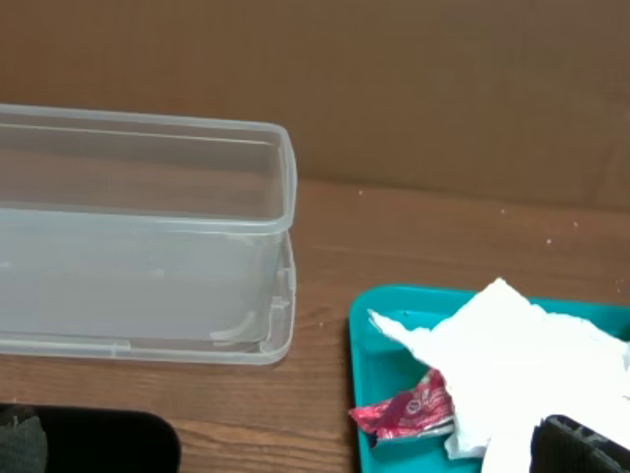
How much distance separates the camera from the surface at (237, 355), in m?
0.330 meters
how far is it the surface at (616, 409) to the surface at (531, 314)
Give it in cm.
9.2 centimeters
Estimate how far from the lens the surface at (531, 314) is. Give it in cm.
38.5 centimeters
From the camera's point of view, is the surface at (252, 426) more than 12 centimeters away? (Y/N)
Y
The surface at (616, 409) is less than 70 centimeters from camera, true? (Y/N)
Y
